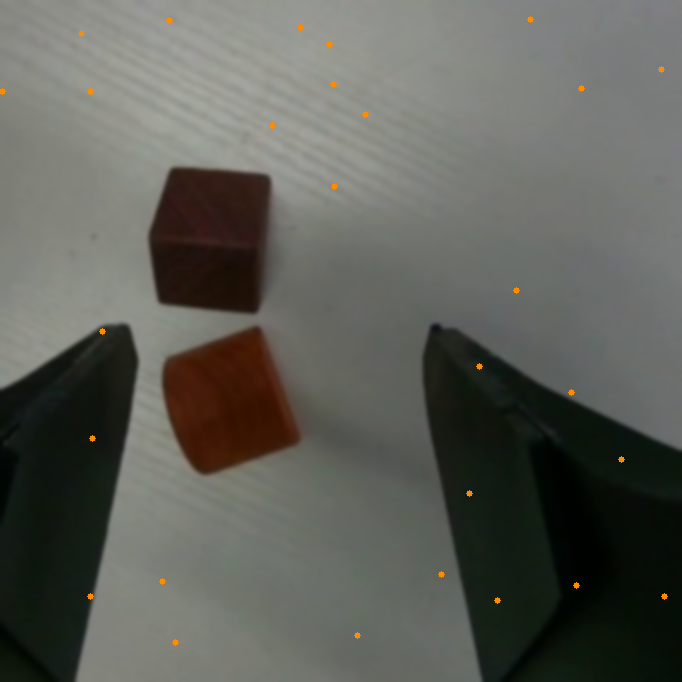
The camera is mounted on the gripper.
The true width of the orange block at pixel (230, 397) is 3.2cm.
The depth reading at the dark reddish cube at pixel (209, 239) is 19.3cm.
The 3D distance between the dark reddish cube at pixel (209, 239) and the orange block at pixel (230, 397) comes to 4.3cm.
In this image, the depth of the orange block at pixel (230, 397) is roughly 19.9cm.
